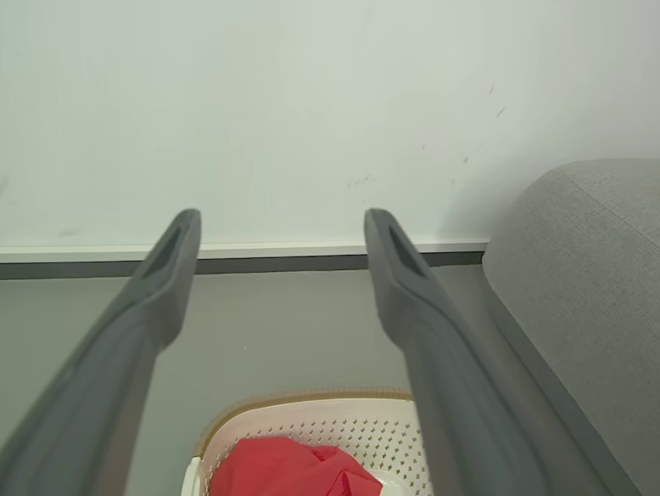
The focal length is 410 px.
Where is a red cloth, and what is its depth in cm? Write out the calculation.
Location: (273, 467)
Endpoints: (220, 466), (360, 466)
Size in pixels = 360 - 220 = 140 px
Actual size ≈ 15.7 cm
Depth = focal length · actual size / size in pixels = 410 · 15.7 / 140 = 46.0 cm
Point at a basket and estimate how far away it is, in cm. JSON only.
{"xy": [360, 420], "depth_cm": 47.8}
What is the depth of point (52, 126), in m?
0.575
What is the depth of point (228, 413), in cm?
41.9
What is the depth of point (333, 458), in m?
0.454
